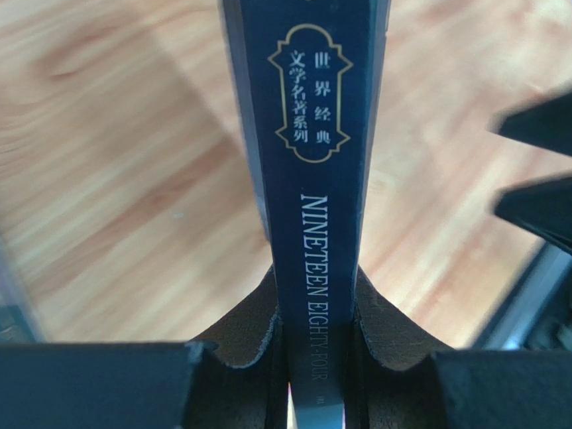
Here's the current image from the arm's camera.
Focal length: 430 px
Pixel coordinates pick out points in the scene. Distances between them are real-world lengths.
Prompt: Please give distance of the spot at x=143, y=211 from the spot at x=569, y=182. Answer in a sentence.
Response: A straight line from the spot at x=143, y=211 to the spot at x=569, y=182 would be 229 mm long.

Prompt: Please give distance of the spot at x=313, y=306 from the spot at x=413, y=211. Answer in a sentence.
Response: A straight line from the spot at x=313, y=306 to the spot at x=413, y=211 would be 297 mm long.

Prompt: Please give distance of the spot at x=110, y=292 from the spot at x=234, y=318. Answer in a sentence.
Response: A straight line from the spot at x=110, y=292 to the spot at x=234, y=318 would be 195 mm long.

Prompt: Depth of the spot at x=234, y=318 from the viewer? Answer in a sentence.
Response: As far as I can tell, the spot at x=234, y=318 is 89 mm from the camera.

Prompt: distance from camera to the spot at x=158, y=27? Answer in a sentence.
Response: The depth at the spot at x=158, y=27 is 281 mm.

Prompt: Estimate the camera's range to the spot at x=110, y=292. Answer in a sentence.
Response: The distance between the camera and the spot at x=110, y=292 comes out to 259 mm.

